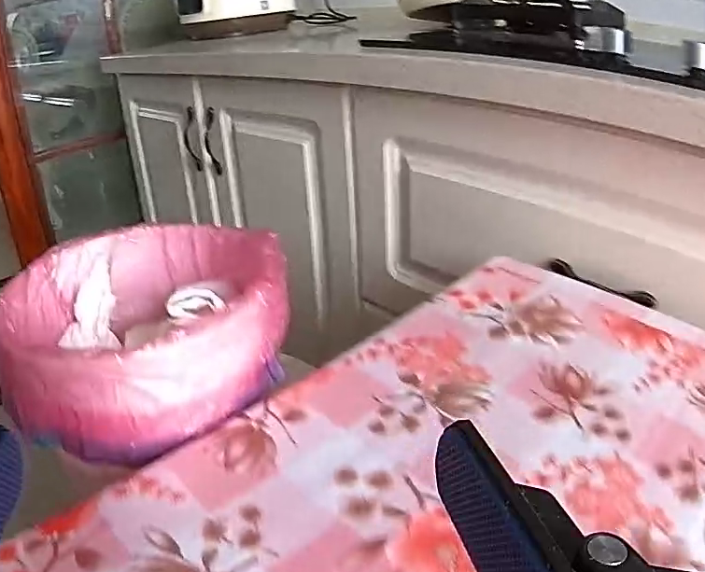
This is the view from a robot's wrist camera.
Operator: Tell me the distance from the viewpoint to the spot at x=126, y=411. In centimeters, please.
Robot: Depth: 37.2 cm.
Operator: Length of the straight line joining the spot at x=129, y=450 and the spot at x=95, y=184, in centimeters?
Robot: I'd say 127.6 cm.
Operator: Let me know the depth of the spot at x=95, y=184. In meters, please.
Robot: Around 1.467 m.
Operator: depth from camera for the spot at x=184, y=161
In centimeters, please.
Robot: 112.3 cm from the camera.
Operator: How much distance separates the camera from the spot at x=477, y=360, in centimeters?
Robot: 46.4 cm or so.
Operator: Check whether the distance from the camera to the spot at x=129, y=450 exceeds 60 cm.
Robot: no
